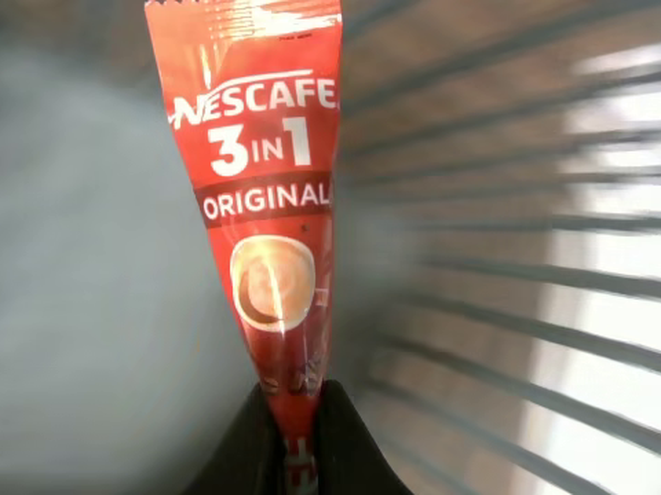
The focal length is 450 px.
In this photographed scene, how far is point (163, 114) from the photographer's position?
247 millimetres

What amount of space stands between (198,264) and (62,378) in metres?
0.097

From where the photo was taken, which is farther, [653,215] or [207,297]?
[207,297]

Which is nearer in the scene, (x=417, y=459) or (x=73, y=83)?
(x=73, y=83)

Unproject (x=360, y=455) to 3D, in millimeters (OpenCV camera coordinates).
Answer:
(4, 29, 63)

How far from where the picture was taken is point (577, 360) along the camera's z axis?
24.8 centimetres

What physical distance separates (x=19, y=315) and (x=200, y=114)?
0.662 ft

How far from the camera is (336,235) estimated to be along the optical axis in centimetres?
31.9

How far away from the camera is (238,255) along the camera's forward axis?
79mm

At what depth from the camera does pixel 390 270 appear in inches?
13.71

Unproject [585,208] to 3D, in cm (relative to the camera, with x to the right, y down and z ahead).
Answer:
(12.9, -2.0, 23.9)

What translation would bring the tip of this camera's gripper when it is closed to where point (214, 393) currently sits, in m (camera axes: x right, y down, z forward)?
(-0.065, 0.060, 0.185)

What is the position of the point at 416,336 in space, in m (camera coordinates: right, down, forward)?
(0.061, 0.064, 0.328)

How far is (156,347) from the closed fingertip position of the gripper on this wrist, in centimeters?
19.0

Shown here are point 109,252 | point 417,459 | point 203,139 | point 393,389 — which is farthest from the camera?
point 393,389

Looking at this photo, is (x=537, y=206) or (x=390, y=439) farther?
(x=390, y=439)

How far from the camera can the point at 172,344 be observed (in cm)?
26.3

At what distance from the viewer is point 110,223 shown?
9.39 inches

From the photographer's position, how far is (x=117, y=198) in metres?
0.240

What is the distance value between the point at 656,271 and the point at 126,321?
0.906 ft

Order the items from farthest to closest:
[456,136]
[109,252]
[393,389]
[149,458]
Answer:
[393,389] → [149,458] → [109,252] → [456,136]

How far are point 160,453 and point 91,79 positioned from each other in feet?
0.719

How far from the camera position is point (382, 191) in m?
0.313

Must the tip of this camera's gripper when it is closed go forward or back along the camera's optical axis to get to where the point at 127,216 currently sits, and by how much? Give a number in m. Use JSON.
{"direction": "forward", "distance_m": 0.149}

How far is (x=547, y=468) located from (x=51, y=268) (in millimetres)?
284

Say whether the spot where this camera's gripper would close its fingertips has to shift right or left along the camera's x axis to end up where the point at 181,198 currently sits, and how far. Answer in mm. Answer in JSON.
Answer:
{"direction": "left", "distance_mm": 79}
